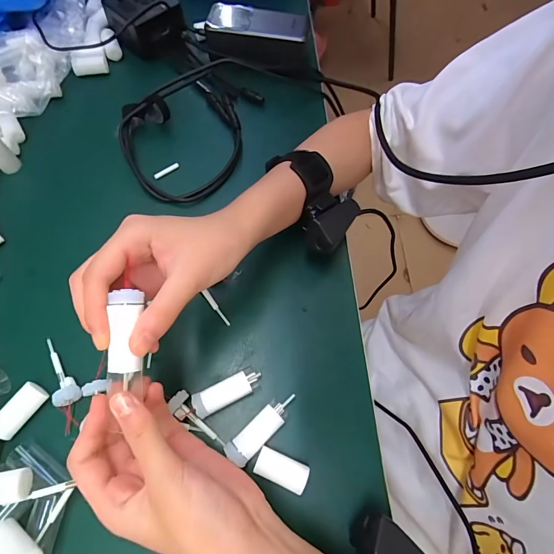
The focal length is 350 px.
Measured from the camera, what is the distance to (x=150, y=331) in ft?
0.681

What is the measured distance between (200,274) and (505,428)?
0.289 meters

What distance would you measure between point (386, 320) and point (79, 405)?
38.5cm

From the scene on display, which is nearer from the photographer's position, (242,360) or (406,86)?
(242,360)

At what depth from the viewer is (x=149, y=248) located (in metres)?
0.226

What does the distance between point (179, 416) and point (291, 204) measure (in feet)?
0.659

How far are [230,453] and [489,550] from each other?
0.278m

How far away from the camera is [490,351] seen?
322mm

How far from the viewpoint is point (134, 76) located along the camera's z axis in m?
0.481

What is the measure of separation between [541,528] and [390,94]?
39.3 centimetres

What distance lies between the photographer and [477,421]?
1.142 ft

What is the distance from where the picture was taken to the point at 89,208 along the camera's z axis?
440 mm

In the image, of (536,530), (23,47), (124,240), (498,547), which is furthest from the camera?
(23,47)

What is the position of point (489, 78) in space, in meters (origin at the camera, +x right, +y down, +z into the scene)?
(0.162, -0.151, 0.266)

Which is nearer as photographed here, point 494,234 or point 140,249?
point 140,249

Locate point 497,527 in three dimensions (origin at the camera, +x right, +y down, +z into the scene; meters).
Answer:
(0.206, 0.235, 0.326)

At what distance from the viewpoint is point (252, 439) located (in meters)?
0.275

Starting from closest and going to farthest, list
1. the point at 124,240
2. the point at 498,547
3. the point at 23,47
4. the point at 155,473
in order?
the point at 155,473, the point at 124,240, the point at 498,547, the point at 23,47

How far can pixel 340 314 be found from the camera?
0.328m

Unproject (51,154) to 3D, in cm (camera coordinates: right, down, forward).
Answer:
(-27.8, -15.0, 42.9)

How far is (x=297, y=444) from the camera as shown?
291 millimetres

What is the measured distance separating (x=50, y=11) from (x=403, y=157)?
50.3cm

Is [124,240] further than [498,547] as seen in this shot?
No
